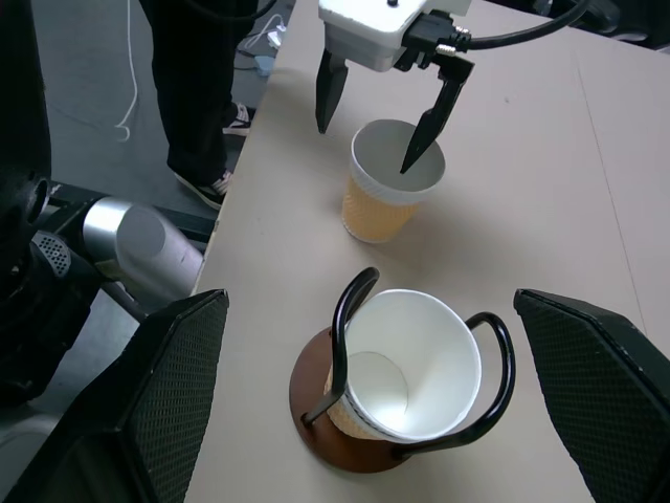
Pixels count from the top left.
Does the beige counter at <587, 135> appear closer to the camera than pixel <21, 209> in this picture? Return a boolean.
=> false
Is pixel <118, 421> less than 4 in away from where the picture was taken? Return a boolean.
=> true
Depth to pixel <172, 375>, please. Tell me briefly.
=> 2.8 in from the camera.
the depth at pixel <287, 47>? Tell me briefly.
=> Estimated at 18.4 in.
From where this photo was taken, how far away is pixel <328, 294>? Tell me briefly.
=> It's about 13.2 in away.
